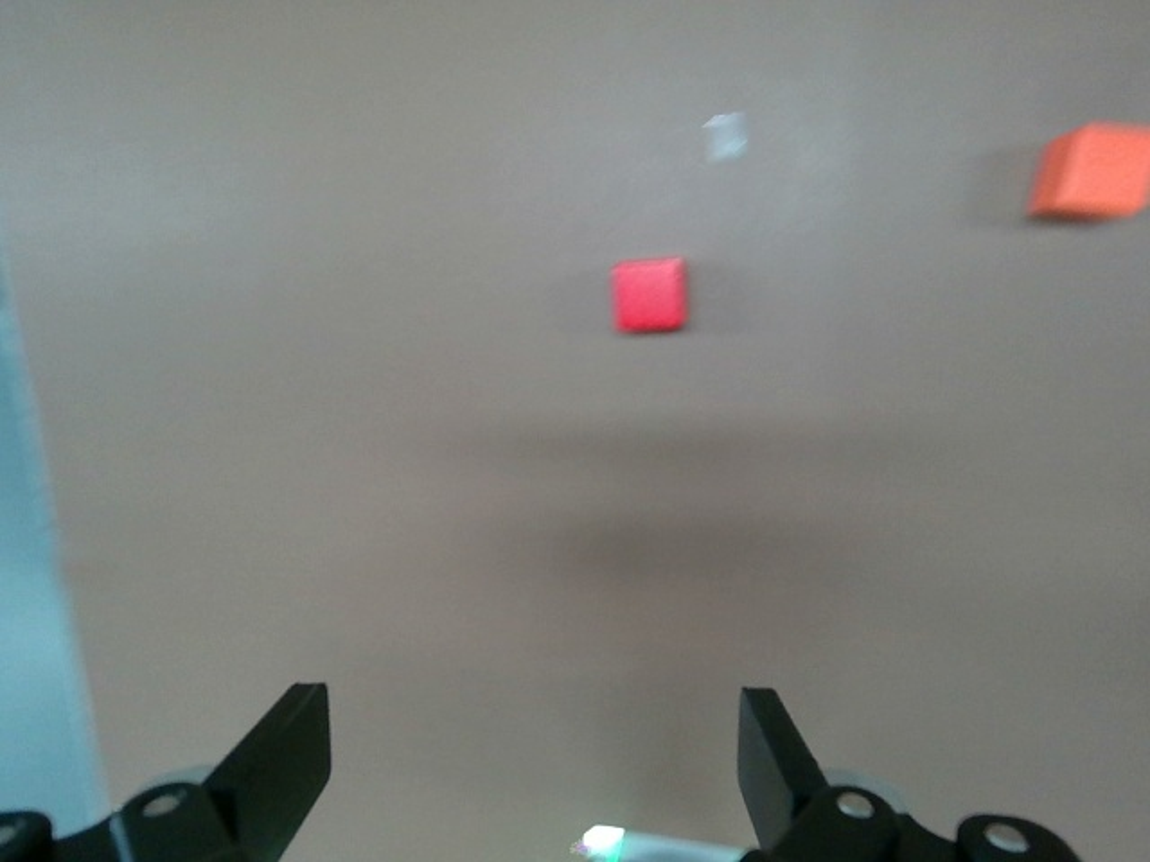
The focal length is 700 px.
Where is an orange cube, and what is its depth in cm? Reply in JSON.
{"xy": [1091, 171], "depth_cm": 43.8}
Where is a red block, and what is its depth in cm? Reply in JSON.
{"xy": [647, 297], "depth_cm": 50.9}
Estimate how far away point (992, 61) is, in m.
0.477
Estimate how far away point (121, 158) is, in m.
0.608
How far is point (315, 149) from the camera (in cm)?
57.5
